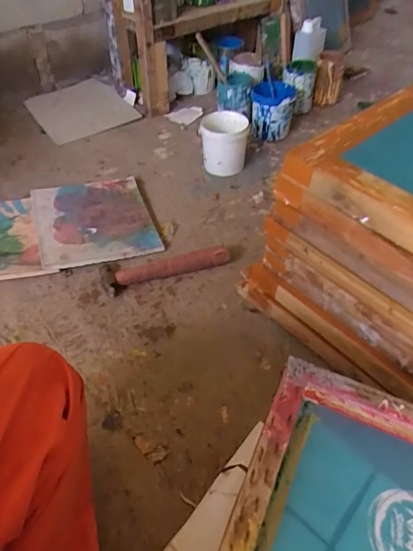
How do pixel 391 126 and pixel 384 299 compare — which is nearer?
pixel 384 299

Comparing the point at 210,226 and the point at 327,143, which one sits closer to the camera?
the point at 327,143

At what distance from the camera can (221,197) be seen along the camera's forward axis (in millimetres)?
1036

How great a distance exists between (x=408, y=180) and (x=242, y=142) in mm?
531

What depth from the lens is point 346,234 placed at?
57.9cm

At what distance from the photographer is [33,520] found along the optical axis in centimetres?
40.8

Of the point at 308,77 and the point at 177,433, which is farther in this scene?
the point at 308,77

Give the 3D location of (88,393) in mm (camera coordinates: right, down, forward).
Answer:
(-190, 191, 701)

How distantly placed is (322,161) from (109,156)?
73.9 centimetres

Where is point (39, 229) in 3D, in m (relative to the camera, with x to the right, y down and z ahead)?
(-0.359, -0.098, 0.935)

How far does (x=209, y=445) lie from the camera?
65.1 cm

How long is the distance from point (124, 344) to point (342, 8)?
1.35 metres

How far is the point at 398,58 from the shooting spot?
5.028 feet

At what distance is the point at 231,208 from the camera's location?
99.6 centimetres

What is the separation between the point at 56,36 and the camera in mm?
1189

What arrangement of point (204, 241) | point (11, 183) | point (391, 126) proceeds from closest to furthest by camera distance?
point (391, 126)
point (204, 241)
point (11, 183)

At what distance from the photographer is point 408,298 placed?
55.2 cm

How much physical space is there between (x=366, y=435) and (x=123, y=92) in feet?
3.75

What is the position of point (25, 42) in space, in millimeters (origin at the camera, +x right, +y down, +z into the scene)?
(-489, -630, 1176)

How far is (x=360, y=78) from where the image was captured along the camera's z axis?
1.37 meters

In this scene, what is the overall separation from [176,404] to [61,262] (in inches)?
14.79

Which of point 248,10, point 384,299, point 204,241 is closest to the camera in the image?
point 384,299

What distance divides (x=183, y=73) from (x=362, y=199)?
926 mm
